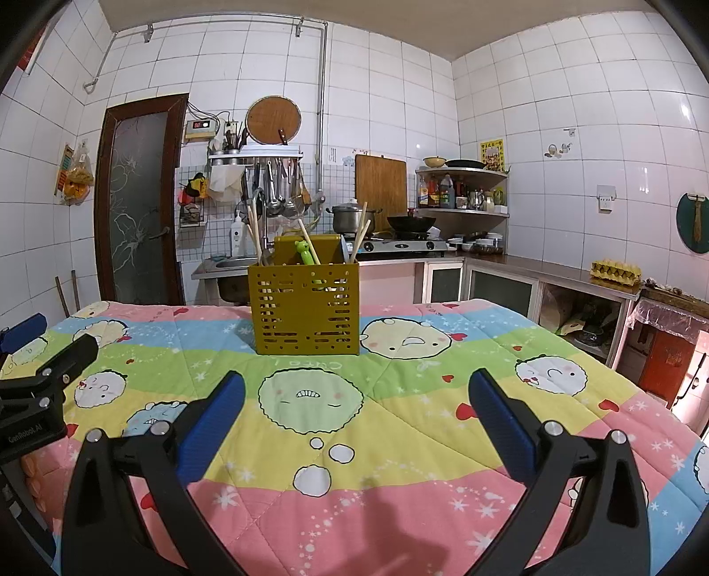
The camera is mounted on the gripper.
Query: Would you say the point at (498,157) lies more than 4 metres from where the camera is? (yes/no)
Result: No
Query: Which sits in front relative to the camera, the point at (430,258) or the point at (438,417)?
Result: point at (438,417)
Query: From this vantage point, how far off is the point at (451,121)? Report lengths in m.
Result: 2.05
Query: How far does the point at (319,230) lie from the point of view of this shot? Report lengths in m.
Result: 1.75
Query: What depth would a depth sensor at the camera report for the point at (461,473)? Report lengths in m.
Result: 0.16
